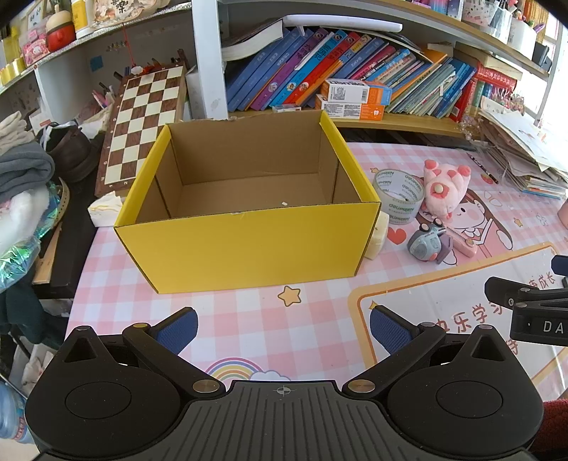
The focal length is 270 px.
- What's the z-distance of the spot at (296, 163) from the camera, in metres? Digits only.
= 0.416
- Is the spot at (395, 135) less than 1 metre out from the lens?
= yes
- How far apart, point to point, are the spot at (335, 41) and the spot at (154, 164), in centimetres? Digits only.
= 43.9
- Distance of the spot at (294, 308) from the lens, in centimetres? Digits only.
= 28.5
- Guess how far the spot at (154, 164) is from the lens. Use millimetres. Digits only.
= 286
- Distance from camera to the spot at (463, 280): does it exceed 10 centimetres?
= yes
